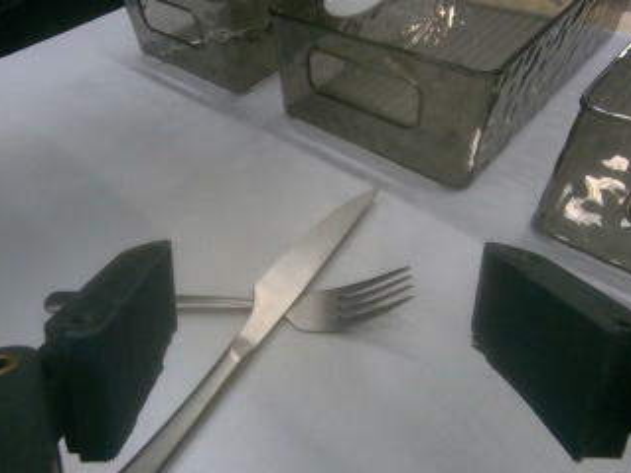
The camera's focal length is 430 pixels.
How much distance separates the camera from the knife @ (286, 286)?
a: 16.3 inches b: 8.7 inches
b
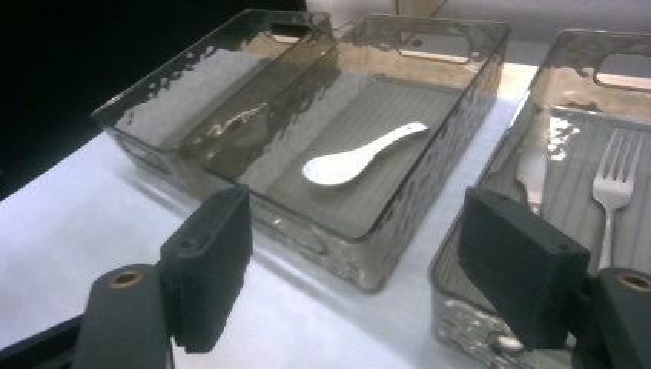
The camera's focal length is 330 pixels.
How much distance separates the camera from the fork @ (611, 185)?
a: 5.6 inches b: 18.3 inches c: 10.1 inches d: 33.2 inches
c
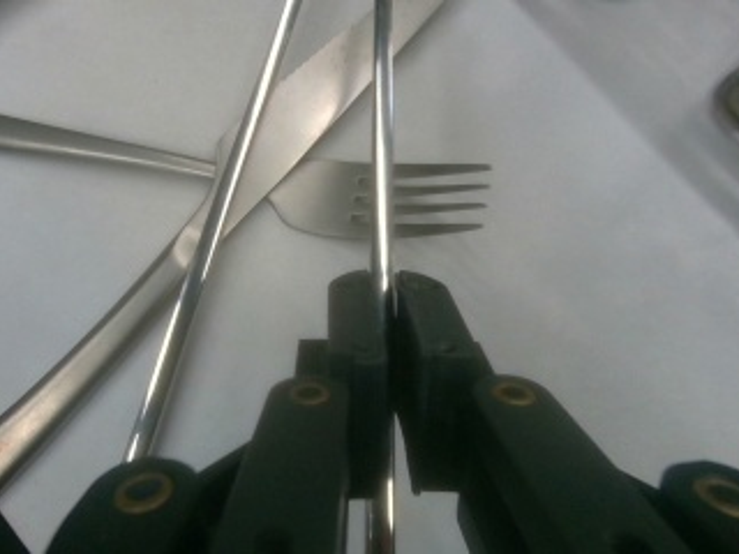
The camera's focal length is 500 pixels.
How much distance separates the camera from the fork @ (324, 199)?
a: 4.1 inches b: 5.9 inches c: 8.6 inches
b
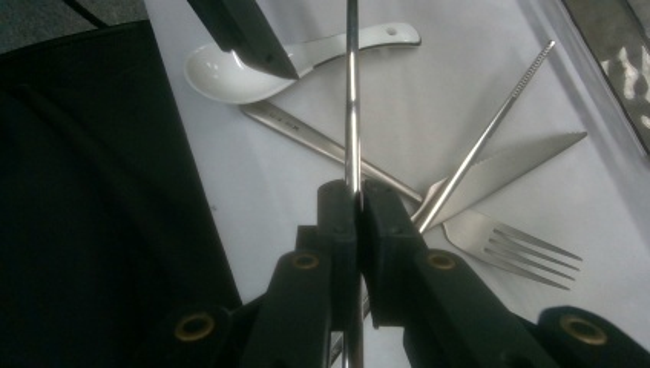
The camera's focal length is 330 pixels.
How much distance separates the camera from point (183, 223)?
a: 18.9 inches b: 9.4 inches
b
